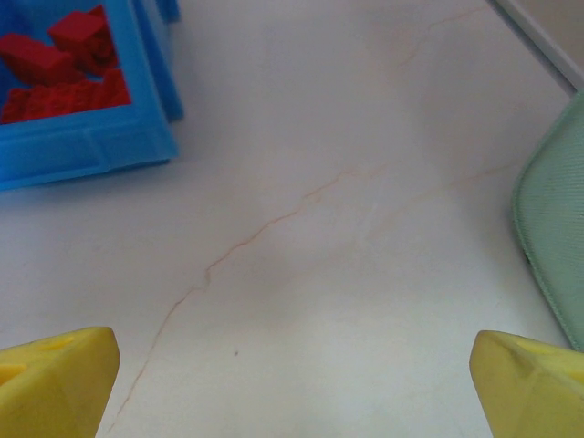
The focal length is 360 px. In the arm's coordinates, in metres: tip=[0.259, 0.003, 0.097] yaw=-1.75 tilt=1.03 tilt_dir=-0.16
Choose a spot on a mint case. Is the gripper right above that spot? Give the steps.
Mint case: pixel (552, 236)
Where the gripper would land: (300, 389)
Error right in the picture ≈ 0.130 m
Error up in the picture ≈ 0.068 m
Picture right, in the arm's axes = (cos(yaw), sin(yaw)) = (cos(-1.75), sin(-1.75)) = (-0.178, -0.984)
Picture up, in the arm's axes = (-sin(yaw), cos(yaw)) = (0.984, -0.178)
Move = error right * picture right + error up * picture up = 0.130 * (-0.178, -0.984) + 0.068 * (0.984, -0.178) = (0.044, -0.140) m
New position = tip + move = (0.259, 0.003) + (0.044, -0.140) = (0.303, -0.137) m
Length of the move = sqrt(0.044^2 + (-0.140)^2) = 0.147 m
Lined up (within 0.02 m)? 0.147 >= 0.02, so no
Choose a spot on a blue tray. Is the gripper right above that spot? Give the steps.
Blue tray: pixel (91, 145)
Where the gripper would land: (300, 389)
Error right in the picture ≈ -0.112 m
Error up in the picture ≈ 0.115 m
Picture right, in the arm's axes = (cos(yaw), sin(yaw)) = (cos(-1.75), sin(-1.75)) = (-0.178, -0.984)
Picture up, in the arm's axes = (-sin(yaw), cos(yaw)) = (0.984, -0.178)
Move = error right * picture right + error up * picture up = -0.112 * (-0.178, -0.984) + 0.115 * (0.984, -0.178) = (0.133, 0.090) m
New position = tip + move = (0.259, 0.003) + (0.133, 0.090) = (0.392, 0.093) m
Length of the move = sqrt(0.133^2 + 0.090^2) = 0.161 m
Lined up (within 0.02 m)? 0.161 >= 0.02, so no
